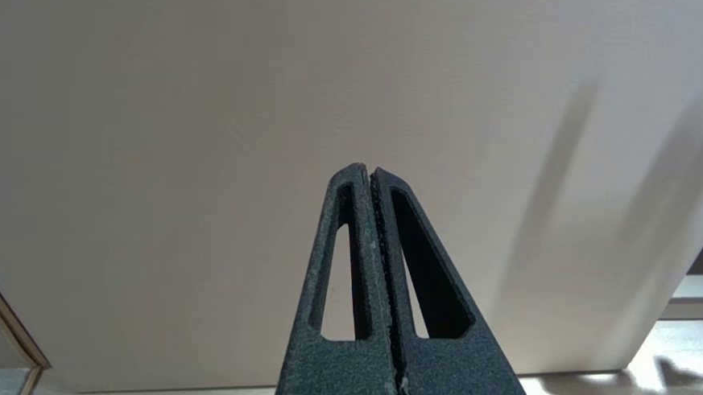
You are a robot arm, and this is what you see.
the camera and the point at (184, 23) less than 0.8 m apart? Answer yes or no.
yes
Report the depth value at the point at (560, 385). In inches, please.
About 35.0 in.
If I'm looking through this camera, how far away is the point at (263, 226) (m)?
I'd say 0.645 m.
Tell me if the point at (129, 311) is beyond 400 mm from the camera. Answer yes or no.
yes
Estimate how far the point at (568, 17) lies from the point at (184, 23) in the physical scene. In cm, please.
Around 35.6 cm, point to point.
